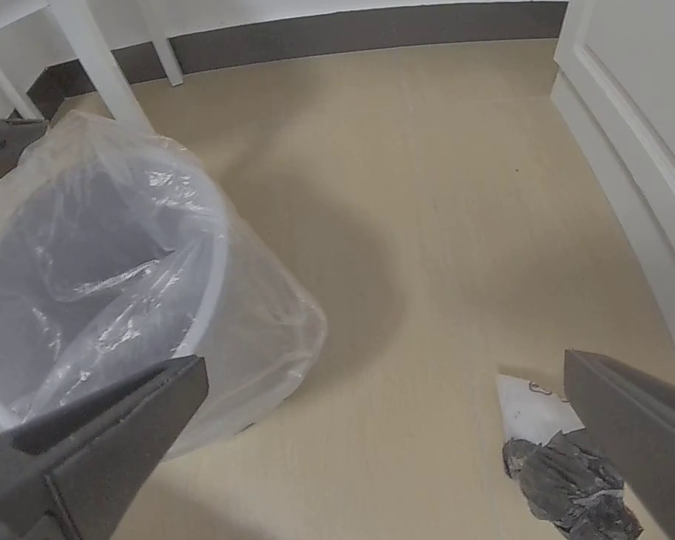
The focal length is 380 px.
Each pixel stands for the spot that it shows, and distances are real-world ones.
The spot at pixel (x=525, y=30) and the spot at pixel (x=200, y=307) are 83.6 cm apart.
From where the picture was taken, the spot at pixel (x=525, y=30) is about 65.8 cm away.
Of the spot at pixel (x=200, y=307) and the spot at pixel (x=456, y=389), the one in front from the camera's view is the spot at pixel (x=200, y=307).
Depth-wise, of the spot at pixel (x=410, y=201) and the spot at pixel (x=387, y=330), the nearer is the spot at pixel (x=387, y=330).
The z-distance from the camera to the spot at pixel (x=205, y=261) is 24.6 cm.
In this image, the depth of the spot at pixel (x=539, y=186) is roughly 51.0 cm.
Between the spot at pixel (x=539, y=186) and the spot at pixel (x=410, y=201), the distance is 19.6 cm.
